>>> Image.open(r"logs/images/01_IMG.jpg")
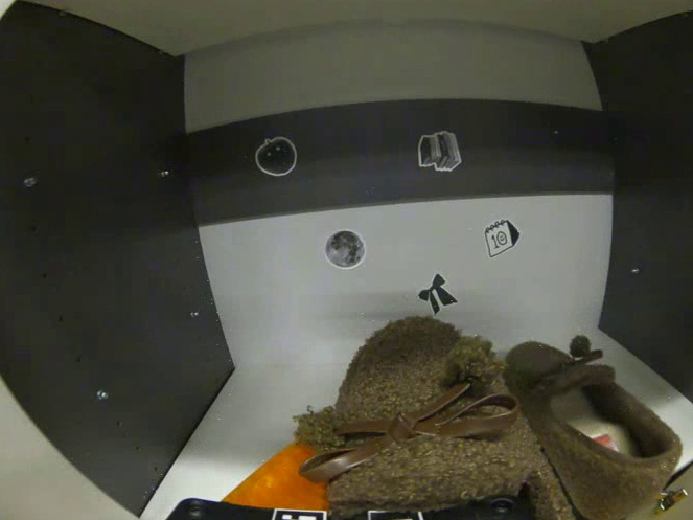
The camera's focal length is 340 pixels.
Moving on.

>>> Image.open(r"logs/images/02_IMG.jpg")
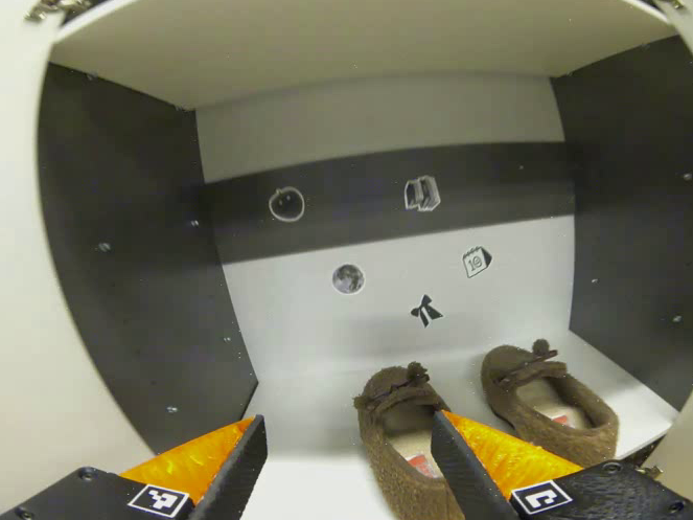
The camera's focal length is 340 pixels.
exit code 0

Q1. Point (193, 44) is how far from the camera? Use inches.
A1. Estimated at 7 inches.

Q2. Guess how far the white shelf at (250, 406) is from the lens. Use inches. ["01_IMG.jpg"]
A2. Estimated at 12 inches.

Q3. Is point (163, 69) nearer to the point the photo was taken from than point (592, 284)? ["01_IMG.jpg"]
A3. Yep.

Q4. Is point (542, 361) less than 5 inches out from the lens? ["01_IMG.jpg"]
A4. Nope.

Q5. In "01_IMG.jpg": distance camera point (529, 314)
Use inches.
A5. About 13 inches from the camera.

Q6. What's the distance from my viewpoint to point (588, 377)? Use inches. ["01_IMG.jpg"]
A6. Looks like 7 inches.

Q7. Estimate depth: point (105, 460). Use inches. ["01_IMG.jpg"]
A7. Its depth is about 5 inches.

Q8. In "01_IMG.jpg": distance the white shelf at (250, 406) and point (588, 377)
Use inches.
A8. That's roughly 12 inches.

